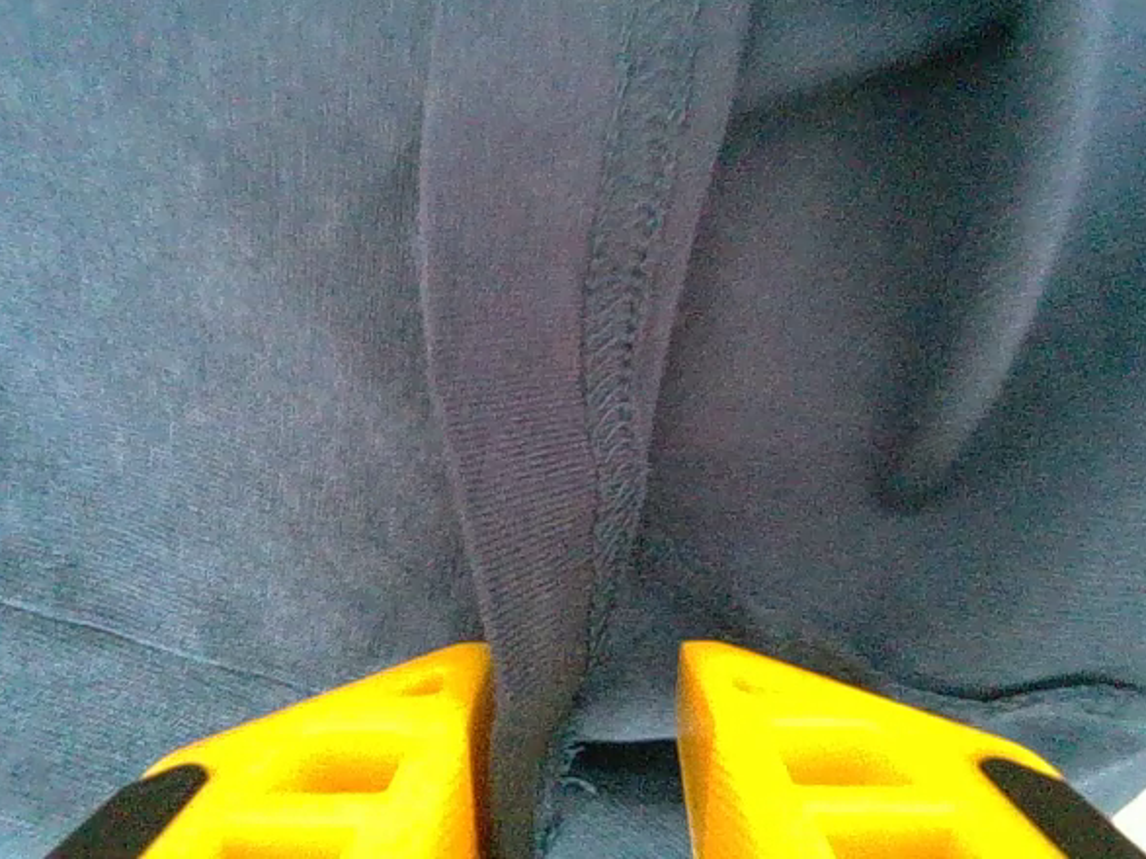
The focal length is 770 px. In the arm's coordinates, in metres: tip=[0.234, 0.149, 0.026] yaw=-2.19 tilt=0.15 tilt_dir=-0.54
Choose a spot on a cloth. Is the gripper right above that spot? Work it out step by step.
Cloth: pixel (867, 176)
Where the gripper would land: (586, 682)
Offset right in the image ≈ 0.031 m
Offset up in the image ≈ 0.059 m
Image right, in the arm's axes = (cos(yaw), sin(yaw)) = (cos(-2.19), sin(-2.19)) = (-0.580, -0.814)
Image up, in the arm's axes = (-sin(yaw), cos(yaw)) = (0.814, -0.580)
Move = offset right × image right + offset up × image up = 0.031 × (-0.580, -0.814) + 0.059 × (0.814, -0.580) = (0.030, -0.059) m
Target = tip + move = (0.234, 0.149) + (0.030, -0.059) = (0.264, 0.090) m
Distance to move = √(0.030² + (-0.059)²) = 0.066 m
Lined up (within 0.02 m)? 0.066 ≥ 0.02, so no
